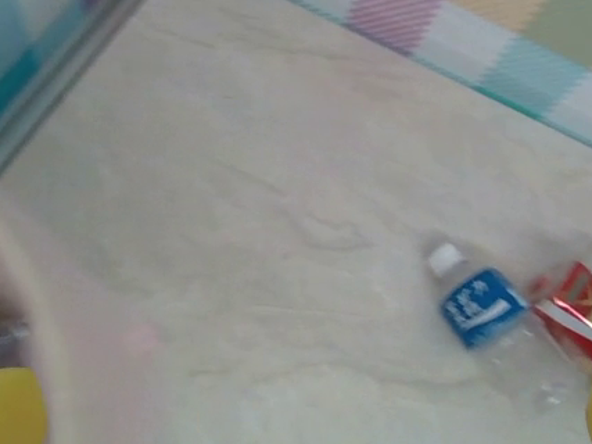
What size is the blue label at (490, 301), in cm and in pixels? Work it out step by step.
Physical size ≈ 6.0 cm
Opposite edges: (455, 329), (511, 286)
Apparent size = sqrt((511 - 455)^2 + (329 - 286)^2) = 71 px
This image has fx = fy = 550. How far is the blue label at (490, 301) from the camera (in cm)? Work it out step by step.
Depth = focal length * physical size / apparent size = 550 * 6.0 / 71 = 46.5 cm
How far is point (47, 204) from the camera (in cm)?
46.9
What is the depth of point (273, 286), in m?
0.48
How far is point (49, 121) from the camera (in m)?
0.50
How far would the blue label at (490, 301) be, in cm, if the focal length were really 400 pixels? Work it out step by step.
Depth = focal length * physical size / apparent size = 400 * 6.0 / 71 = 33.8 cm
